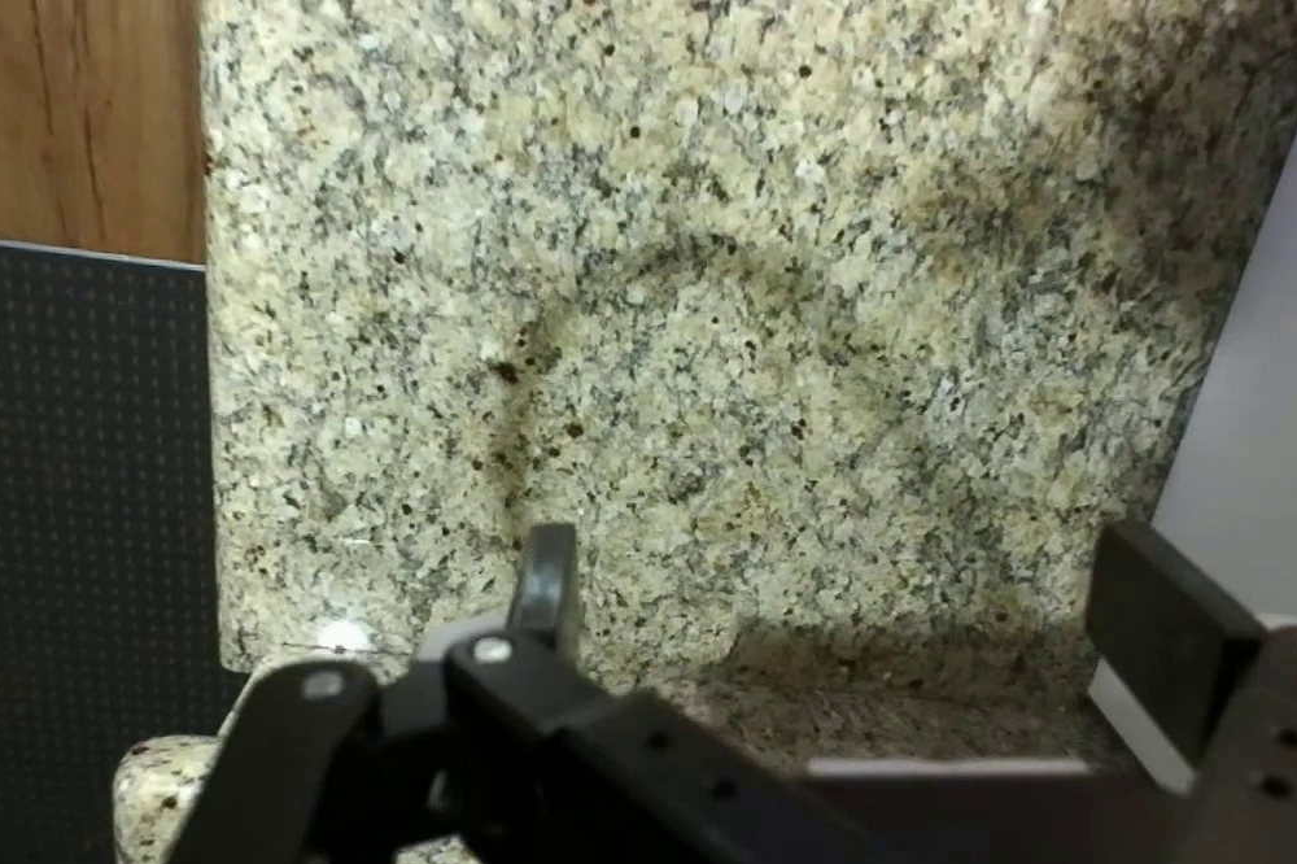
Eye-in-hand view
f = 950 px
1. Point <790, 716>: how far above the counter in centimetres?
It's 2.6 cm up.
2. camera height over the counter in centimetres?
It's 42.3 cm up.
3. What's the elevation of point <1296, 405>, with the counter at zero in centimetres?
It's 6.4 cm up.
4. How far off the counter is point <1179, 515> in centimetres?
It's 1.9 cm up.
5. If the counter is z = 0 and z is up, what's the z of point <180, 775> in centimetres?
It's 10.9 cm up.
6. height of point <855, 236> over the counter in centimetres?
Its height is 0.0 cm.
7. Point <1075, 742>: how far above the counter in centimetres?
Its height is 3.0 cm.
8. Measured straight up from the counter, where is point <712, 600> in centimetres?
It's 0.0 cm up.
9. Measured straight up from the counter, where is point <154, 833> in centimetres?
Its height is 11.5 cm.
